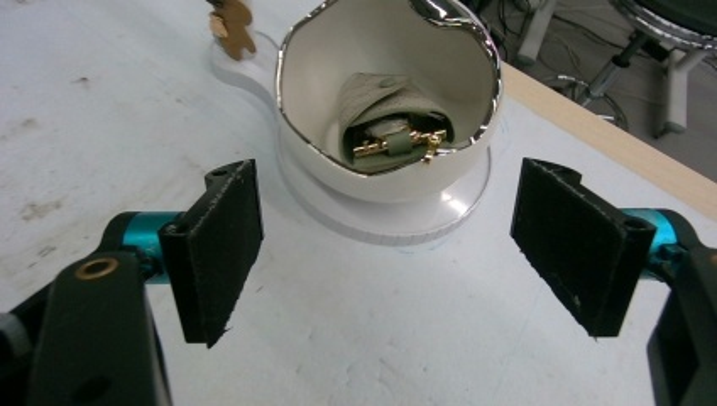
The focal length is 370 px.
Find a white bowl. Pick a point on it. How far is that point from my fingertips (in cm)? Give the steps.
Where the fingertips would meet: pixel (387, 224), depth ≈ 11.2 cm
White bowl: pixel (420, 38), depth ≈ 22.2 cm
Forward = object depth − fingertip depth = 22.2 − 11.2 = 11.0 cm
Right of the fingertips ≈ 2.9 cm
Down from the fingertips ≈ -10.6 cm
Straight-line distance = √(forward² + right² + down²) = √(11.0² + 2.9² + (-10.6)²) = 15.5 cm
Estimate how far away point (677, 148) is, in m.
1.237
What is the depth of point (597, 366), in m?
0.232
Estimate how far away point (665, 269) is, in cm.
7.7
